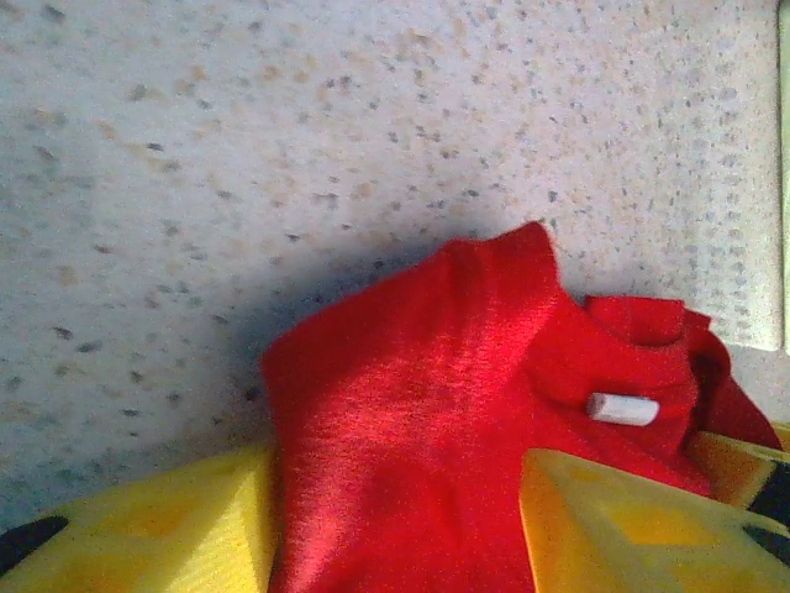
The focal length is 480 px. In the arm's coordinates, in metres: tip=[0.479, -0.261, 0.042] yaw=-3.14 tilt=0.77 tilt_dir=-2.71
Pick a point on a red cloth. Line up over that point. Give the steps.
Red cloth: pixel (420, 408)
Where the gripper would land: (385, 462)
Gap right in the image ≈ 0.007 m
Gap up in the image ≈ 0.010 m
Image right, in the arm's axes = (cos(yaw), sin(yaw)) = (cos(-3.14), sin(-3.14)) = (-1.000, -0.002)
Image up, in the arm's axes = (-sin(yaw), cos(yaw)) = (0.002, -1.000)
Move = gap right × image right + gap up × image up = 0.007 × (-1.000, -0.002) + 0.010 × (0.002, -1.000) = (-0.007, -0.010) m
New position = tip + move = (0.479, -0.261) + (-0.007, -0.010) = (0.472, -0.271) m
Distance to move = √((-0.007)² + (-0.010)²) = 0.012 m
Lined up to begin with (within 0.02 m)? 0.012 < 0.02, so yes
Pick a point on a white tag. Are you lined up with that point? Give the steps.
White tag: pixel (621, 408)
Where the gripper would land: (385, 462)
Gap right in the image ≈ 0.099 m
Gap up in the image ≈ -0.015 m (measured parallel to the ground, though from here the point appears above the landing spot)
Image right, in the arm's axes = (cos(yaw), sin(yaw)) = (cos(-3.14), sin(-3.14)) = (-1.000, -0.002)
Image up, in the arm's axes = (-sin(yaw), cos(yaw)) = (0.002, -1.000)
Move = gap right × image right + gap up × image up = 0.099 × (-1.000, -0.002) + (-0.015) × (0.002, -1.000) = (-0.099, 0.015) m
New position = tip + move = (0.479, -0.261) + (-0.099, 0.015) = (0.380, -0.246) m
Distance to move = √((-0.099)² + 0.015²) = 0.100 m
Lined up (within 0.02 m)? 0.100 ≥ 0.02, so no
